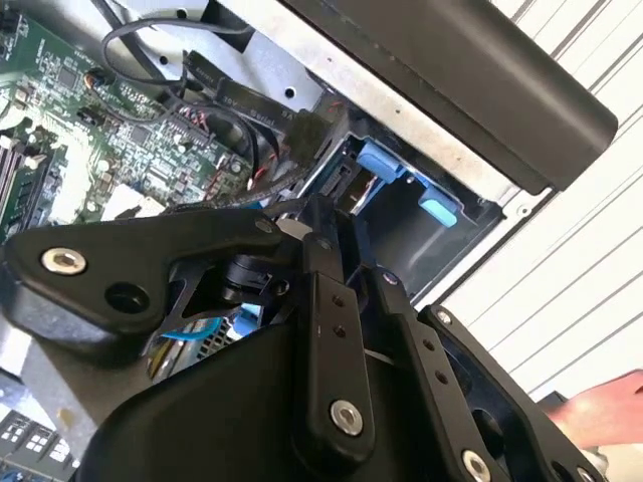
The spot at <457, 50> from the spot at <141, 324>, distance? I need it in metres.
0.120 metres
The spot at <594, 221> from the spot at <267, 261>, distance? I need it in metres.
0.315 metres
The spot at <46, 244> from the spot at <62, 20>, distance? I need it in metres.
0.293 metres
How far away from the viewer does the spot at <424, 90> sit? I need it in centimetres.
13.2 centimetres
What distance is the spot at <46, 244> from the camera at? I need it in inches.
2.7 inches
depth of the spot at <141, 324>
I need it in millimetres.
66 millimetres
